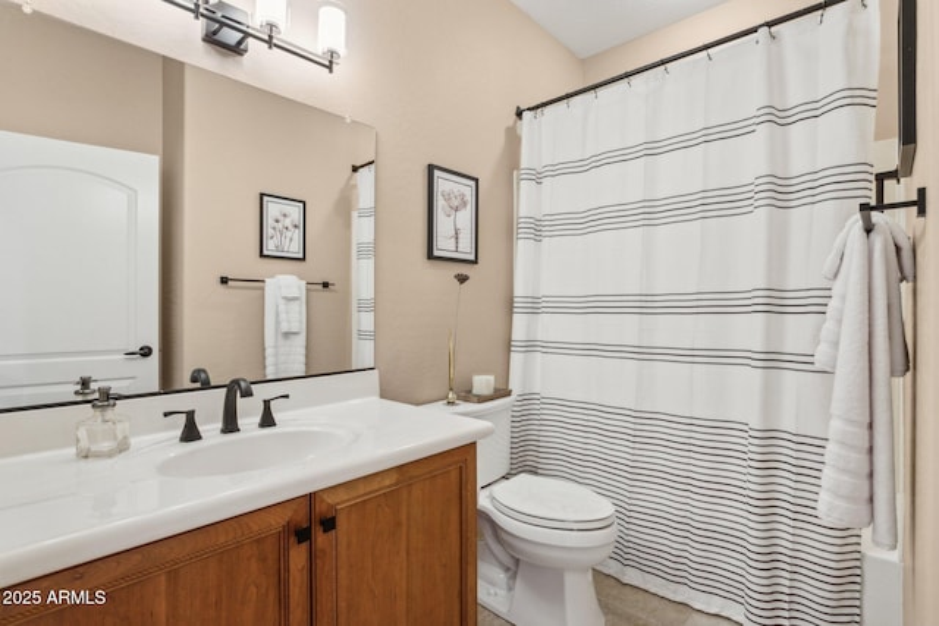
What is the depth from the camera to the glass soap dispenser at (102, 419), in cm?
104.6
